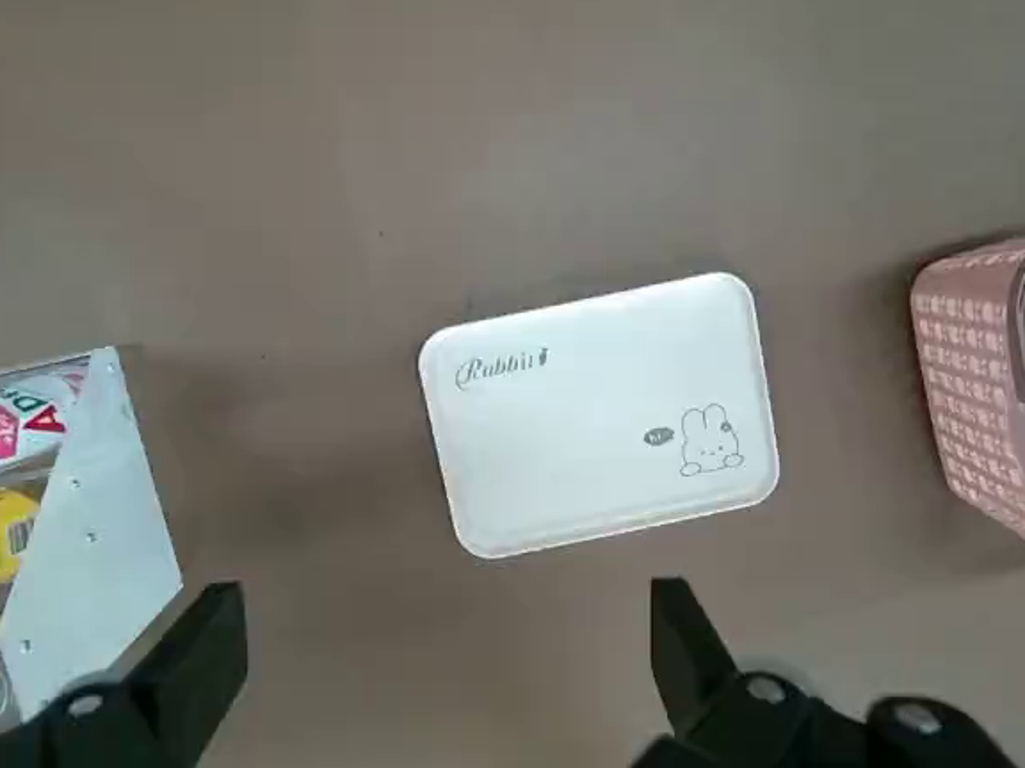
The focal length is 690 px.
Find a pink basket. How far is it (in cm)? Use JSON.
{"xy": [984, 304], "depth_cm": 50.1}
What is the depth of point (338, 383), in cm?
62.7
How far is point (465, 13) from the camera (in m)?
0.59
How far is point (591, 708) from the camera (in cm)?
66.9
